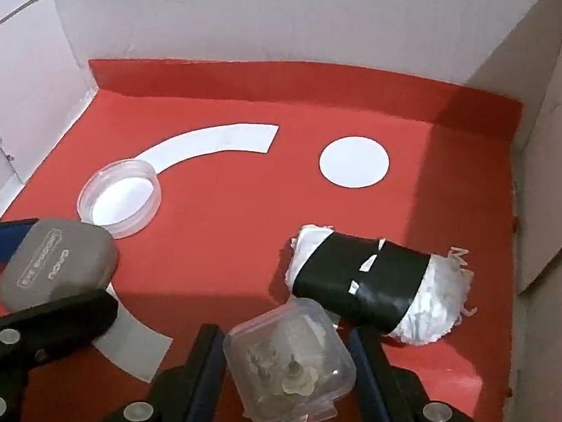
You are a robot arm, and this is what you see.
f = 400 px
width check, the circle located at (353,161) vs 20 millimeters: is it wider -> Yes.
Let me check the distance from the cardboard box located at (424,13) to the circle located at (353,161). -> 77 millimeters.
